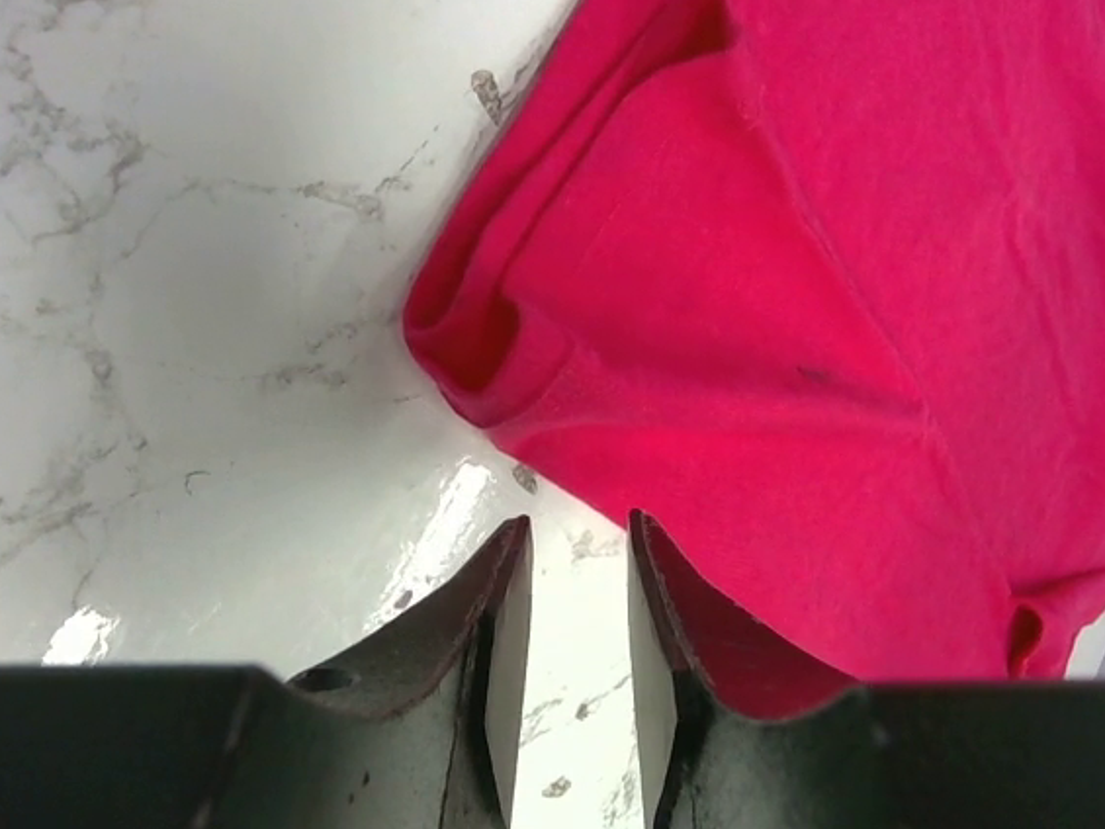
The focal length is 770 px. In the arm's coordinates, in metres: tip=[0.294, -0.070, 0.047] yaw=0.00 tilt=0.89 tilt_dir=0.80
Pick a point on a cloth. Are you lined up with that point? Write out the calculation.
Cloth: pixel (783, 272)
Where the gripper would land if lowered vertically: (469, 487)
Offset right in the picture ≈ 0.107 m
Offset up in the picture ≈ 0.043 m
Picture right, in the arm's axes = (cos(yaw), sin(yaw)) = (cos(0.00), sin(0.00)) = (1.000, 0.000)
Picture up, in the arm's axes = (-sin(yaw), cos(yaw)) = (0.000, 1.000)
Move = offset right · picture right + offset up · picture up = 0.107 · (1.000, 0.000) + 0.043 · (0.000, 1.000) = (0.107, 0.043) m
New position = tip + move = (0.294, -0.070) + (0.107, 0.043) = (0.401, -0.027) m
Distance to move = √(0.107² + 0.043²) = 0.115 m
Lined up (within 0.02 m)? 0.115 ≥ 0.02, so no
